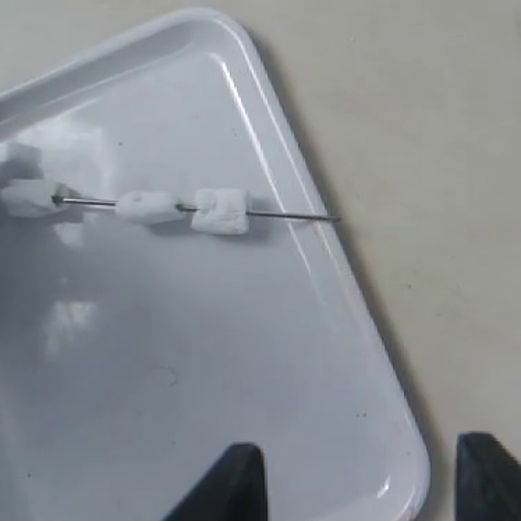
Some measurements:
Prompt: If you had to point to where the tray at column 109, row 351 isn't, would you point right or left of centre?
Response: right

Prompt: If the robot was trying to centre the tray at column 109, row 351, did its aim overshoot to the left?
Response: no

